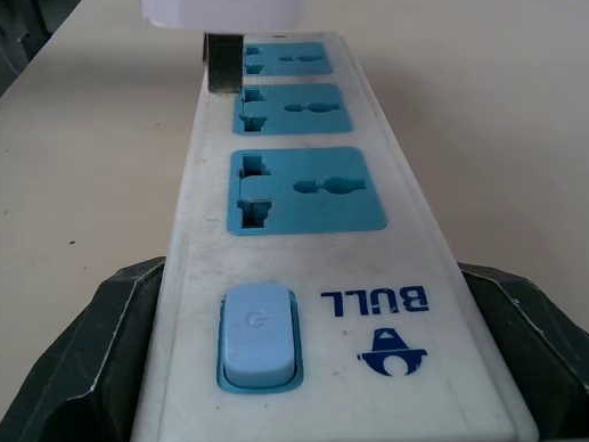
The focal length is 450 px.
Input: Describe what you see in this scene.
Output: A white power strip with blue outlets and a light blue switch lies on a plain pale surface. Dark gripper fingers are visible on either side of its near end. A rounded white object shows at the top of the view, above the far end of the strip.
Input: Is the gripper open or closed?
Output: The gripper is open, with its fingers spread apart.
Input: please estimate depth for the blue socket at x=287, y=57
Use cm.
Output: 16.3
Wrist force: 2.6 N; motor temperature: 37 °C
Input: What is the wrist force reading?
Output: 2.6 N
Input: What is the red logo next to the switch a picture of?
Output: The logo is dark blue, not red; it looks like a bull's head.
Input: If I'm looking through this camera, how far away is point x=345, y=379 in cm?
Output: 6.4
